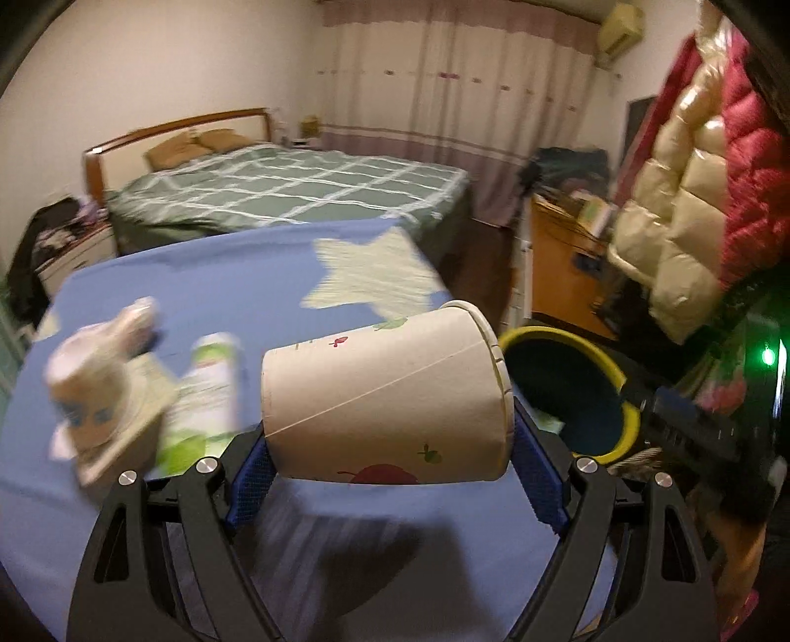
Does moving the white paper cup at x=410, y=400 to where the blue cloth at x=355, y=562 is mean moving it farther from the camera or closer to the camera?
Farther.
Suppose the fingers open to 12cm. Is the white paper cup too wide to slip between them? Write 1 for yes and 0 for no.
0
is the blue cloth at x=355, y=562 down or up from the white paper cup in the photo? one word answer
Down.
